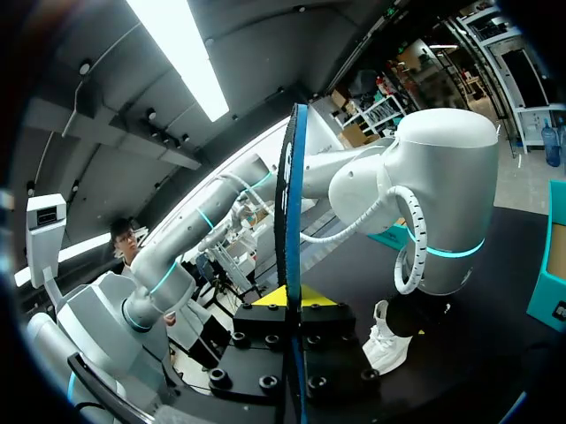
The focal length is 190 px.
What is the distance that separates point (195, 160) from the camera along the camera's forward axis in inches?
156.15

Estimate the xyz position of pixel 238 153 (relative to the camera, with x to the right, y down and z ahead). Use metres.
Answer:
(-1.497, -1.695, 4.533)

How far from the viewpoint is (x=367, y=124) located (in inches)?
151.87

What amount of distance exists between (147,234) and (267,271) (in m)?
4.729

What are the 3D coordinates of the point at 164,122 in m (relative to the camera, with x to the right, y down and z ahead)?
(-2.286, -1.673, 2.348)

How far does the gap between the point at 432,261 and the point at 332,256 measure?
0.796 meters

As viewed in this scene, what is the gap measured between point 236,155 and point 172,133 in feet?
6.285

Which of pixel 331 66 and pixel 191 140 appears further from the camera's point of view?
pixel 191 140

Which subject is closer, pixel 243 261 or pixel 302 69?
pixel 243 261

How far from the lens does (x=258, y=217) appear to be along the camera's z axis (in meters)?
4.625

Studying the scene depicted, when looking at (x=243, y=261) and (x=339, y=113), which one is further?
(x=339, y=113)

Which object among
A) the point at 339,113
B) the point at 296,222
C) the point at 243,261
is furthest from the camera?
the point at 339,113

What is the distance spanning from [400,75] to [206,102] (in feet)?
10.054

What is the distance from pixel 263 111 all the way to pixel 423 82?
4.017 meters

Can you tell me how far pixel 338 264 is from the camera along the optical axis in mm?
834

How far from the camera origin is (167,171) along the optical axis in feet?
13.362

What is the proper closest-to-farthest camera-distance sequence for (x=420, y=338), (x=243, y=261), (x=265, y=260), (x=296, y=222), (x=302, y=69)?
(x=296, y=222) → (x=420, y=338) → (x=265, y=260) → (x=243, y=261) → (x=302, y=69)

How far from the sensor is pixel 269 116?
450.4 centimetres

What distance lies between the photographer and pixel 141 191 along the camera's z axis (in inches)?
140.90

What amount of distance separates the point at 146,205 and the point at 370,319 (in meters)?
6.032

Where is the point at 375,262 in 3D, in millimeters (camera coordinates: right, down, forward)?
(313, 177, 664)

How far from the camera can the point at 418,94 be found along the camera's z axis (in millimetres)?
2212

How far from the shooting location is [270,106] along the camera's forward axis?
4.454m
